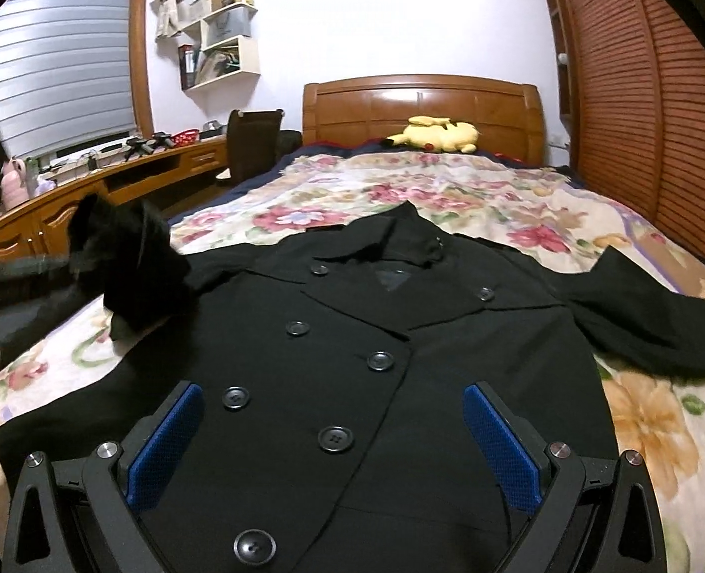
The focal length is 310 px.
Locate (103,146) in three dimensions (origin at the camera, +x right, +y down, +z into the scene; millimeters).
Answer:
(-1306, -760, 1163)

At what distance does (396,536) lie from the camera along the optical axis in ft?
0.370

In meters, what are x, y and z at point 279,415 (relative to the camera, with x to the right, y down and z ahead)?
(-0.045, 0.080, 0.182)

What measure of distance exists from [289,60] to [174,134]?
880 millimetres

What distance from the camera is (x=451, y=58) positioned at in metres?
1.454

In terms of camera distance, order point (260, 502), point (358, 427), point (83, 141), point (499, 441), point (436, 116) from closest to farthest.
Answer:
point (499, 441) < point (260, 502) < point (358, 427) < point (83, 141) < point (436, 116)

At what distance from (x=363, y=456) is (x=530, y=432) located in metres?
0.109

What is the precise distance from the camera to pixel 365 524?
120 mm

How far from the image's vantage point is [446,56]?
4.776 feet

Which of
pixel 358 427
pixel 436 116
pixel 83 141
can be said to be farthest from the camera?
pixel 436 116

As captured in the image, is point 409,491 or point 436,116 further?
point 436,116

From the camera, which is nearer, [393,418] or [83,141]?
[393,418]

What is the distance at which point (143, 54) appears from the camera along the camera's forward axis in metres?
1.190

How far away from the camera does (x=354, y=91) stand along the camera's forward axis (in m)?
1.648

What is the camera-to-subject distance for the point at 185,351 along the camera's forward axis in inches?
8.96

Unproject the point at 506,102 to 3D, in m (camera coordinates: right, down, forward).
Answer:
(0.912, -1.070, 1.462)

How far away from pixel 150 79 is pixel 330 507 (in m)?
2.176

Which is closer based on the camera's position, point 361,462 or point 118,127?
point 361,462

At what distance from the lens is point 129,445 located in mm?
59

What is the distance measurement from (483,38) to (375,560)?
7.193 ft

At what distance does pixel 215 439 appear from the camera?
6.31 inches

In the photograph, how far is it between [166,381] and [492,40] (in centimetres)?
217.0
